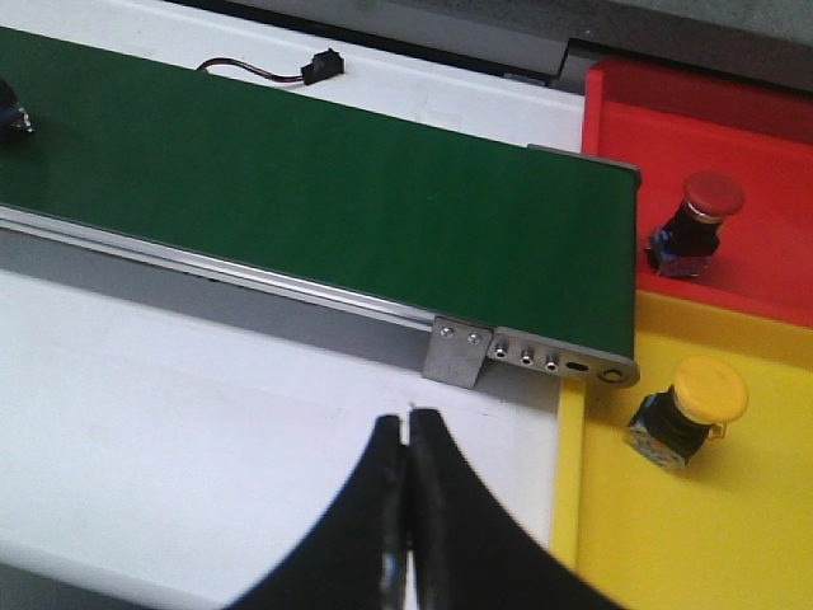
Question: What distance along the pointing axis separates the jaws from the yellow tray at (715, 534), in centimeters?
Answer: Roughly 18.4 cm.

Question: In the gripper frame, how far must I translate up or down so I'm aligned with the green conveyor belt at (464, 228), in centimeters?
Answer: You'd move 2.6 cm down.

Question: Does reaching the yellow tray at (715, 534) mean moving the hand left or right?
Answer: For the yellow tray at (715, 534), it's right.

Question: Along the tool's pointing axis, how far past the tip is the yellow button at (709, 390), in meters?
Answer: Estimated 0.182 m.

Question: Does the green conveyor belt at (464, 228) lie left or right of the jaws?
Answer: The green conveyor belt at (464, 228)? right.

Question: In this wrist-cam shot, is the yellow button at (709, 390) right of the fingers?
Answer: yes

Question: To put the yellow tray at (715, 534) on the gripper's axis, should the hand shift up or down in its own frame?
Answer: Go down.

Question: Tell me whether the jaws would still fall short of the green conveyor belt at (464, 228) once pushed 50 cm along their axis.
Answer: no

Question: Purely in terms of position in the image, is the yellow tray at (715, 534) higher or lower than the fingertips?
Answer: The yellow tray at (715, 534) is lower in the image.

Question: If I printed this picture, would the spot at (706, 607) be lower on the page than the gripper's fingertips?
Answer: Yes.

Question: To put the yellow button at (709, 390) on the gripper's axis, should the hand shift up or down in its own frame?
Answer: Move the gripper down.

